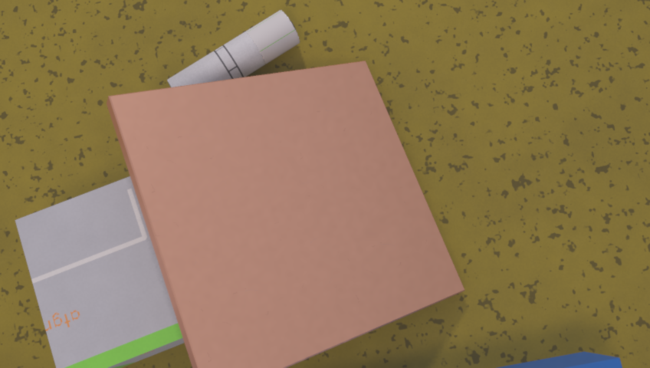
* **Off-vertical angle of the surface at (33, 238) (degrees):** 90
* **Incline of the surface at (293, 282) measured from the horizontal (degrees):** 29
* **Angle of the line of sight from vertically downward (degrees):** 12
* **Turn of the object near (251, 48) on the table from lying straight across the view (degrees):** 33
